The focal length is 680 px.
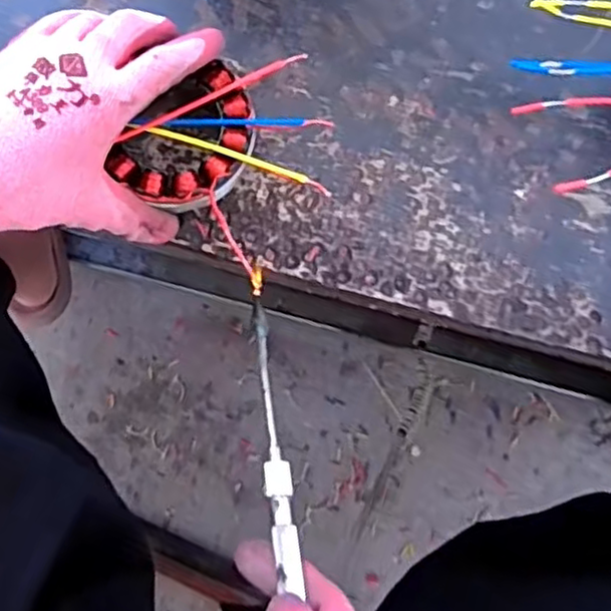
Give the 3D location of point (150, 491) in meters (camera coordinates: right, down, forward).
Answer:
(-0.200, 0.216, 0.886)

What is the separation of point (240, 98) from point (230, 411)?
613mm

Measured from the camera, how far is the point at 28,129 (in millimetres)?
261

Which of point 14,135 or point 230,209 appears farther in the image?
point 230,209

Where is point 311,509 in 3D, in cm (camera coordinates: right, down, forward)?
(-0.6, 22.7, 90.3)

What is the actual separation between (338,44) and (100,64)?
15.6 centimetres

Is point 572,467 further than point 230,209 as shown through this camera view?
Yes

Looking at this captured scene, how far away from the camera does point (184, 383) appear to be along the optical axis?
35.17 inches

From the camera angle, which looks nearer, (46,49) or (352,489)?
(46,49)

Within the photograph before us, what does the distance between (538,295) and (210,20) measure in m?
0.230

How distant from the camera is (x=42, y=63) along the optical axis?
27.2cm

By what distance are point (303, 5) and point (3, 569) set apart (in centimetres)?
35.1

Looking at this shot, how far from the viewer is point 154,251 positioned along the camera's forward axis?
74.2cm

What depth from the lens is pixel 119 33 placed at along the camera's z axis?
28.9 centimetres

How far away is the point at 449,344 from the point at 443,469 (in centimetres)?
20.5

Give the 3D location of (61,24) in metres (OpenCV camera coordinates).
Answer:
(-0.118, -0.135, 0.292)

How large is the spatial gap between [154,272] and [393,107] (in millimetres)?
436

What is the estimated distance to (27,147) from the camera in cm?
26.1

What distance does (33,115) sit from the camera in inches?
10.33

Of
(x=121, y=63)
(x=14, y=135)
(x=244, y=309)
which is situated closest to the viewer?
(x=14, y=135)

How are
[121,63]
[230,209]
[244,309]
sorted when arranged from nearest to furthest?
1. [121,63]
2. [230,209]
3. [244,309]

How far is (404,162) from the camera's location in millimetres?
378

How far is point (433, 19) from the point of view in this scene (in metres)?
0.388
